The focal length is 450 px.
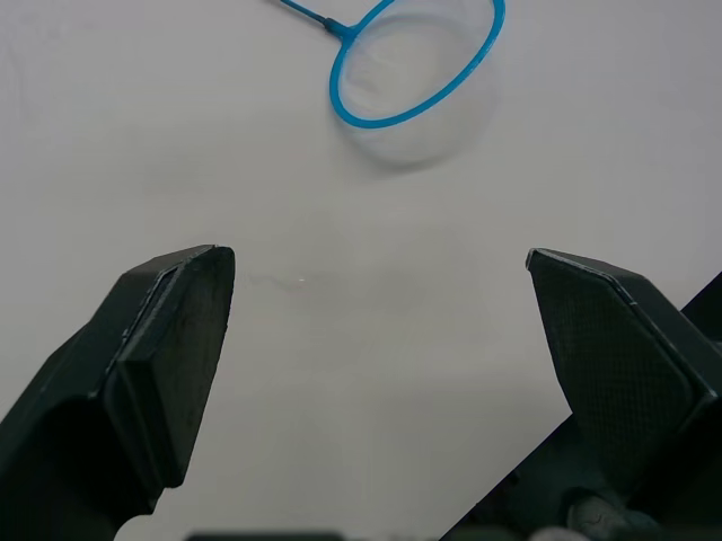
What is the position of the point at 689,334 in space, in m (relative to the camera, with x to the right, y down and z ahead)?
(0.048, 0.010, 0.062)

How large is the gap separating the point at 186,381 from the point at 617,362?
6.9cm

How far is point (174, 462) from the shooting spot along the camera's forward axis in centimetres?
6.7

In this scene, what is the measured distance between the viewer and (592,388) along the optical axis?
0.075 meters

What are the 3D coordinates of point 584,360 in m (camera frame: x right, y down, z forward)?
(0.040, 0.016, 0.077)

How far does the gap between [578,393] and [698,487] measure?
0.024m

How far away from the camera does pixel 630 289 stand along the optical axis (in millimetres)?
69

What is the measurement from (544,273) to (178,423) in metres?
0.076

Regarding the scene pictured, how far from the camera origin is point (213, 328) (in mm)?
84

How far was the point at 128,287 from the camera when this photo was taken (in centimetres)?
6.9

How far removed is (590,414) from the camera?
0.076 meters

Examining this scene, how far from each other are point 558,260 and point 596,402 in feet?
0.092

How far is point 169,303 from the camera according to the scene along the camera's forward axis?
6.6 centimetres

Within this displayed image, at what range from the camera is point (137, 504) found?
0.207ft

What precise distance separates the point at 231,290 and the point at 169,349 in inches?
1.51

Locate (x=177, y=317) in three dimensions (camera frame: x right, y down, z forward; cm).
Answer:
(-2.7, 0.7, 6.6)

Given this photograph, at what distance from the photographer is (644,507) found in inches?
2.56
